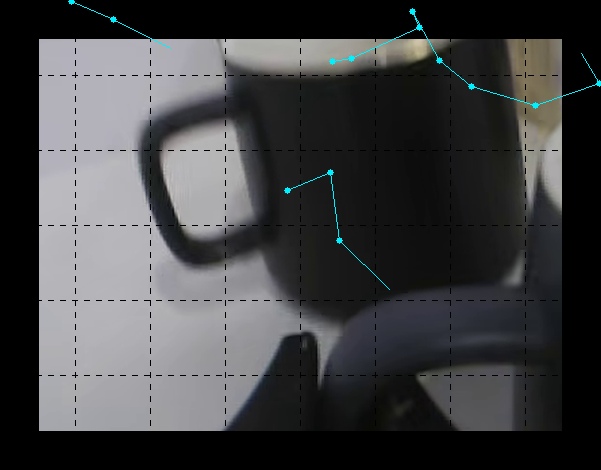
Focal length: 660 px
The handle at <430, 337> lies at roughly 9 cm from the camera.
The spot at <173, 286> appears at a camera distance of 24 cm.
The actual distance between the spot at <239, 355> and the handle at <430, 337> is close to 12 cm.
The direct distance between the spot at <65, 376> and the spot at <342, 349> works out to 14 cm.
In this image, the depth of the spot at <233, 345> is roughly 21 cm.
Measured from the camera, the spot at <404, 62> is 16 cm away.
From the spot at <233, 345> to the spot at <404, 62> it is 10 cm.
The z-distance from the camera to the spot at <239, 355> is 21 cm.
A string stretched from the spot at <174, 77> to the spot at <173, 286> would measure 13 cm.
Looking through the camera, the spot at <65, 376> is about 22 cm away.
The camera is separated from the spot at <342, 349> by 10 cm.
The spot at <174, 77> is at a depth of 33 cm.
